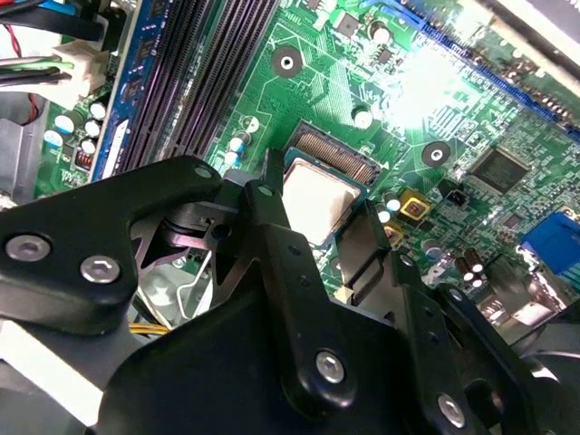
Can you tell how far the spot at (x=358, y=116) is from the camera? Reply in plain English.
6 inches.
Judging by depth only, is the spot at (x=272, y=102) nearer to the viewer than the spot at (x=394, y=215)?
yes
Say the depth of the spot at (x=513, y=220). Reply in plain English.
7 inches.
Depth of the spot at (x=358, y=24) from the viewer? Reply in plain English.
The camera is 5 inches from the spot at (x=358, y=24).
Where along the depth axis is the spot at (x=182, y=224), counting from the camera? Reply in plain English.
Maybe 4 inches.
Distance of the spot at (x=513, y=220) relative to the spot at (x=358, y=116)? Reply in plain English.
They're about 4 inches apart.
